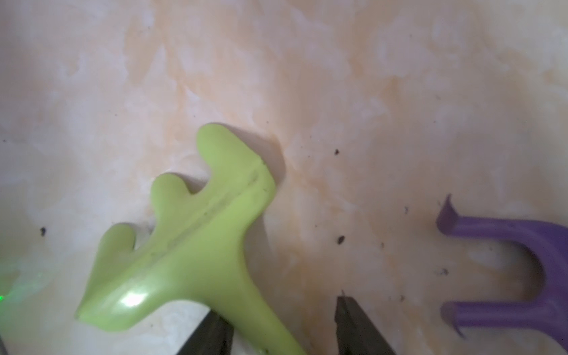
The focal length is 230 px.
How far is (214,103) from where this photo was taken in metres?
0.102

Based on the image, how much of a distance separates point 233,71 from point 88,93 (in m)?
0.065

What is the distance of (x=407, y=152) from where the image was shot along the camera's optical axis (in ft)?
0.340

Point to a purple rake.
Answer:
[558,248]

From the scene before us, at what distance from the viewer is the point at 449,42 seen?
10.6cm

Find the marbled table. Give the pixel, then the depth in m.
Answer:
(341, 88), 0.104 m

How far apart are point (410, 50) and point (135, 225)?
144 millimetres

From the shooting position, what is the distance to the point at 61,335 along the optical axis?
0.096 metres

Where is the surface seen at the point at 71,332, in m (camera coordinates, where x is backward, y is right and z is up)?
(-0.097, -0.093, -0.063)

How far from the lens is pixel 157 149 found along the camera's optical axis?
0.100 m

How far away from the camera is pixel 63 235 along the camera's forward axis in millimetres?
98

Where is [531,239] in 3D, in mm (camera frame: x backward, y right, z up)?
(-99, 109, -25)

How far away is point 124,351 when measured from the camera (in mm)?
97

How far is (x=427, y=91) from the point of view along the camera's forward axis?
0.344 feet

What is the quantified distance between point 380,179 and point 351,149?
1.8cm

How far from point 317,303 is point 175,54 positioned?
122 millimetres
